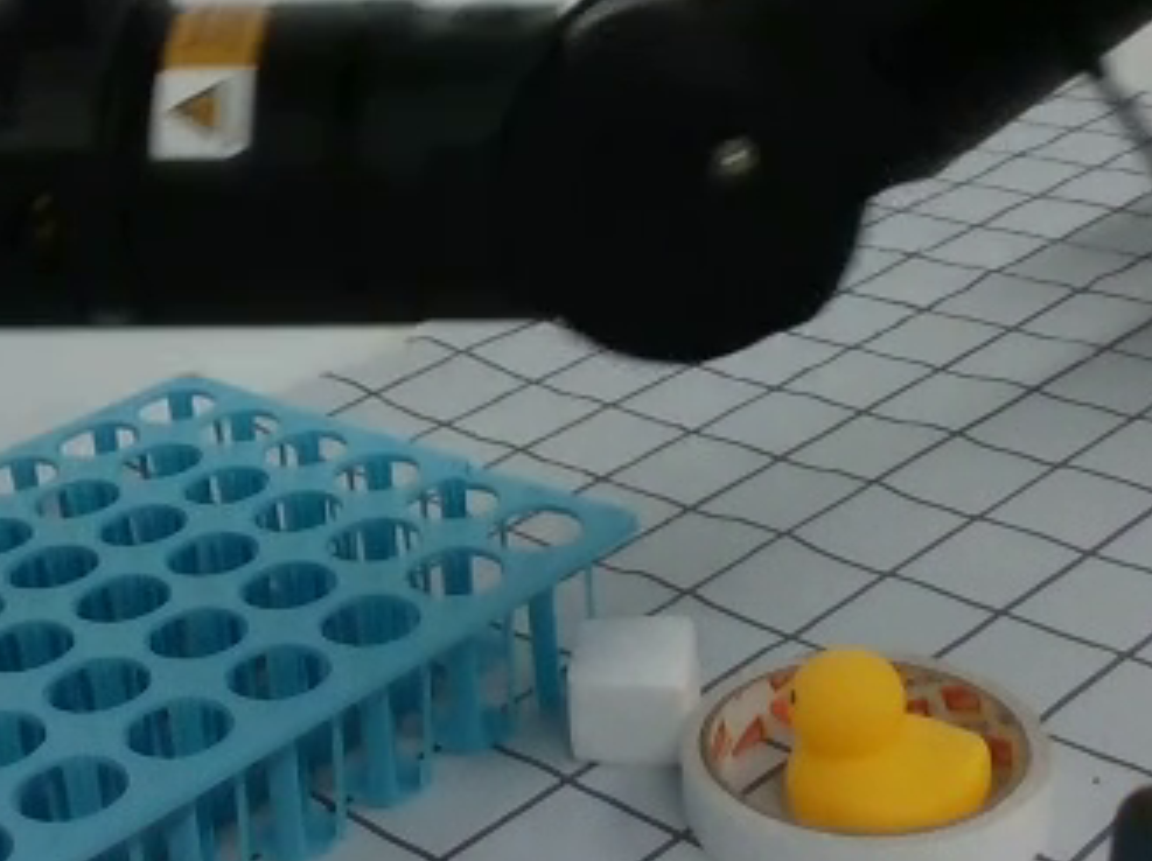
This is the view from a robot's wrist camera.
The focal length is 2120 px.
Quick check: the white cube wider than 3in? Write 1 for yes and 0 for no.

0

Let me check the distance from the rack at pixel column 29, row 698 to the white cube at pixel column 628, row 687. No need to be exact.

Approximately 6in.

